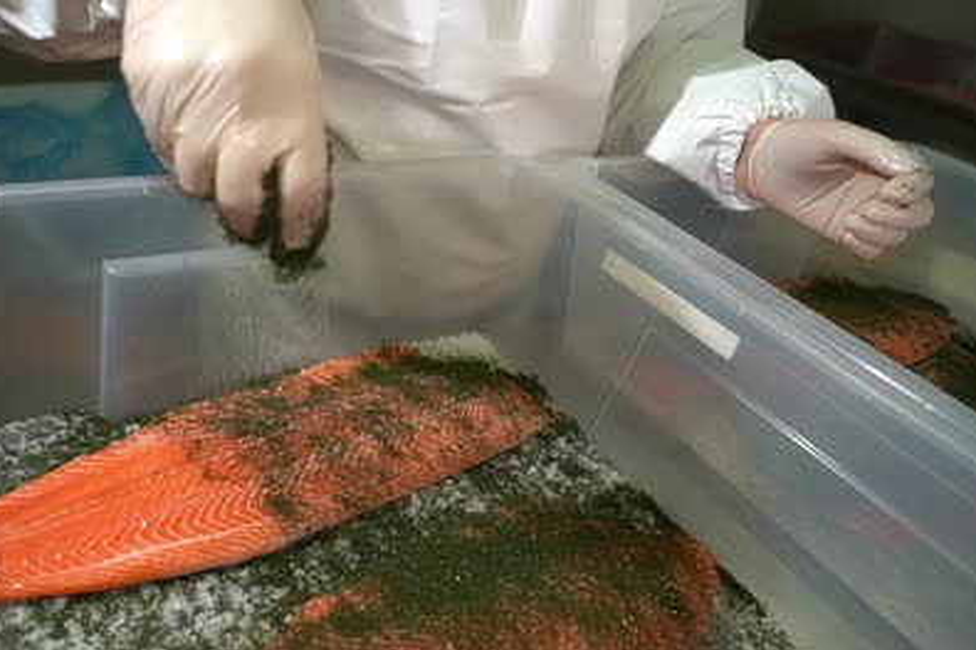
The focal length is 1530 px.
### How wide must the gripper open to fit around the white latex glove at (x=838, y=181)?
Just about 8.8 cm.

### How far do you reckon the white latex glove at (x=838, y=181) is from the white label on tub at (x=673, y=305)?
Roughly 20.5 cm.

### Need to know the nearer one: the raw salmon fillet at (x=218, y=480) or the white latex glove at (x=838, y=181).
Closer: the raw salmon fillet

